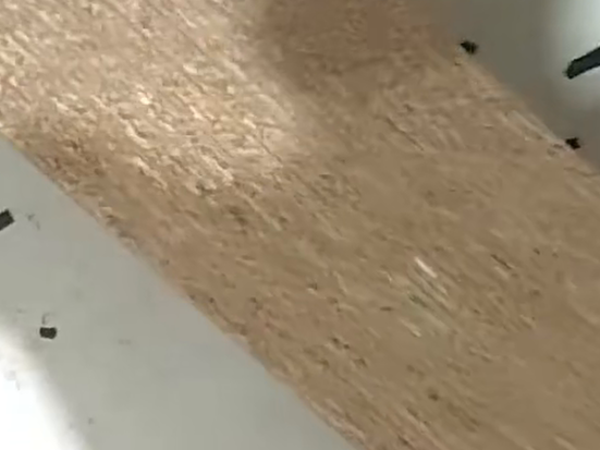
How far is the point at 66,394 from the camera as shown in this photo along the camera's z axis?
18.17 inches

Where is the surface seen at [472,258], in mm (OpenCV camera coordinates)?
(74, 14, 348)

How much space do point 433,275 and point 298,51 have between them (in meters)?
0.112

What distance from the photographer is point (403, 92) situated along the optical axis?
1.085 ft

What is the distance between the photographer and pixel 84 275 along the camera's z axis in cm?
44.4

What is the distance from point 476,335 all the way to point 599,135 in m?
0.156

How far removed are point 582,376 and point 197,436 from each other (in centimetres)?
22.1

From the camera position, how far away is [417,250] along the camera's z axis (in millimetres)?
345

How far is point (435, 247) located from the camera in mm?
346

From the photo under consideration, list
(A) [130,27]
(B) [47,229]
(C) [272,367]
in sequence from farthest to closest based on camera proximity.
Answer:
(B) [47,229]
(C) [272,367]
(A) [130,27]

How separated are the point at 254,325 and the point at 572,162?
0.499ft

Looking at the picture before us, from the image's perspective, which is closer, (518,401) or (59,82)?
(59,82)

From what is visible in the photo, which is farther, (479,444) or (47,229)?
(47,229)

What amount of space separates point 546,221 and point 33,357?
0.293m

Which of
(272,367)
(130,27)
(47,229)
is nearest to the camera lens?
(130,27)

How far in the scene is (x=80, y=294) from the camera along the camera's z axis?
446mm

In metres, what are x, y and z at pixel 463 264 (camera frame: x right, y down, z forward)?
(0.070, 0.016, 0.348)

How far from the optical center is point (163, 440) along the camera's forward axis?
0.471 m

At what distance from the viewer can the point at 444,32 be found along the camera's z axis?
427 mm

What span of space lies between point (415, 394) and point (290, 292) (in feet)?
0.235

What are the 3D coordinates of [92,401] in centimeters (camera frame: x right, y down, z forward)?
(-12.0, 10.1, 46.1)

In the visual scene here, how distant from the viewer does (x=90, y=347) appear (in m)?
0.454

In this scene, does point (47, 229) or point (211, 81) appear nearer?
point (211, 81)
